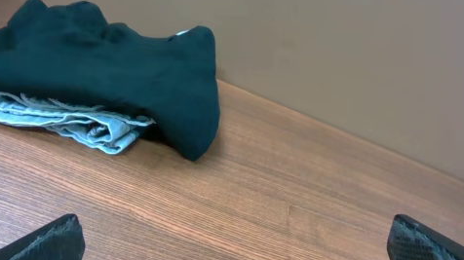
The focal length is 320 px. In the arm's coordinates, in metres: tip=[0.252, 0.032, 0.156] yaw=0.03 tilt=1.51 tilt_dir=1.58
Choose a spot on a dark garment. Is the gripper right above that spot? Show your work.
Dark garment: pixel (93, 59)
Spot straight below the gripper: below the image
Gap right in the image ≈ -0.141 m
Gap up in the image ≈ 0.287 m
Image right, in the arm's axes = (cos(yaw), sin(yaw)) = (cos(0.03), sin(0.03)) = (1.000, 0.030)
Image up, in the arm's axes = (-sin(yaw), cos(yaw)) = (-0.030, 1.000)
Move = gap right × image right + gap up × image up = -0.141 × (1.000, 0.030) + 0.287 × (-0.030, 1.000) = (-0.150, 0.283) m
New position = tip + move = (0.252, 0.032) + (-0.150, 0.283) = (0.102, 0.315) m
Length of the move = √((-0.150)² + 0.283²) = 0.320 m
Lined up (within 0.02 m)? 0.320 ≥ 0.02, so no
